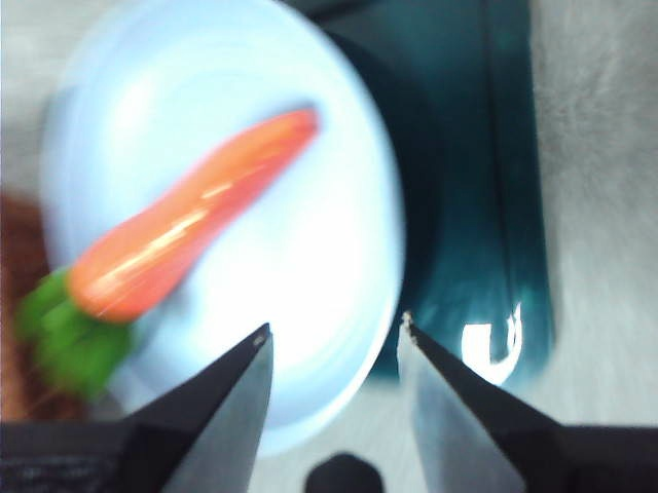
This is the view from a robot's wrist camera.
**Question:** What's the horizontal offset of the carrot near (138,262) from the tool tip in this view in m?
**Answer:** left by 0.094

**Question:** How far ahead of your fingertips is the carrot near (138,262), counting only the way the gripper faces in m? Leave out the unit.
**Answer:** 0.097

